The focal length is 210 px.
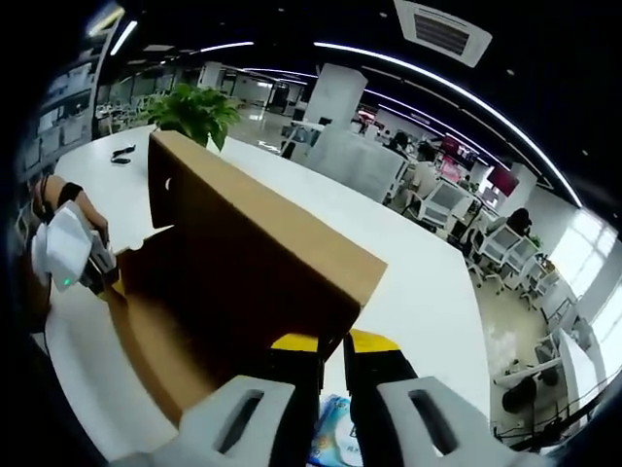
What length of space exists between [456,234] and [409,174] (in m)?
1.546

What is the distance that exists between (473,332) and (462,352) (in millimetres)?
114

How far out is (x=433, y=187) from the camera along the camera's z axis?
2174 millimetres

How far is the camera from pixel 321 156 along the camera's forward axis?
1.022 metres

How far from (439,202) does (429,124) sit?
3983mm

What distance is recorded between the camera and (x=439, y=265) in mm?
653

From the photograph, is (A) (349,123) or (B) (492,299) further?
(A) (349,123)

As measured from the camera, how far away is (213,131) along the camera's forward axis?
1.823 ft

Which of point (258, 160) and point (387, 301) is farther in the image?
point (258, 160)

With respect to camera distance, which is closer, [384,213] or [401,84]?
[384,213]

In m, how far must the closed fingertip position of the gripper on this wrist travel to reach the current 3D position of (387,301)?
0.346

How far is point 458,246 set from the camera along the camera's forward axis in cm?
291.9

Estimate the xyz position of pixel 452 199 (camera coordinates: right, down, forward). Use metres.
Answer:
(1.568, -0.469, 2.135)

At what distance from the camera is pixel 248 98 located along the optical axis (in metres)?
5.005

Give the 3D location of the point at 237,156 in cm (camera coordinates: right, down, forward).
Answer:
(-40.8, -38.5, 84.6)

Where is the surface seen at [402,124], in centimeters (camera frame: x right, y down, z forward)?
(223.1, -325.4, 489.0)

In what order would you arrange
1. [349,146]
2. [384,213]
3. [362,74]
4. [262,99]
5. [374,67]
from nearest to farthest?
[384,213], [349,146], [374,67], [362,74], [262,99]

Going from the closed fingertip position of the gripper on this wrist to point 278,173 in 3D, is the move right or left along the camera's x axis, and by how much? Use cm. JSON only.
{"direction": "left", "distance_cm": 20.3}

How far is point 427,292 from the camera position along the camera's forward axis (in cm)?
50.9

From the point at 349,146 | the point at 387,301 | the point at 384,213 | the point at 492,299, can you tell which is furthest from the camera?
the point at 492,299

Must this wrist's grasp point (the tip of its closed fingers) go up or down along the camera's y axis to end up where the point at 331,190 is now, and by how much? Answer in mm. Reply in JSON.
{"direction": "up", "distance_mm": 256}

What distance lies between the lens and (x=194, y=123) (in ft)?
1.597

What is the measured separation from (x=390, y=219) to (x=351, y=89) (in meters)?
5.261

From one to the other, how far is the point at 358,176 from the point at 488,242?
2267 millimetres

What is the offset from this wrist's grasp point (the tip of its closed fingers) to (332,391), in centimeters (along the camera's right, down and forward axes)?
(0.1, 17.5, 11.7)

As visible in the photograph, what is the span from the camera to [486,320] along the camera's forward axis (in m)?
1.768

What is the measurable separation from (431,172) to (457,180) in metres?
1.124
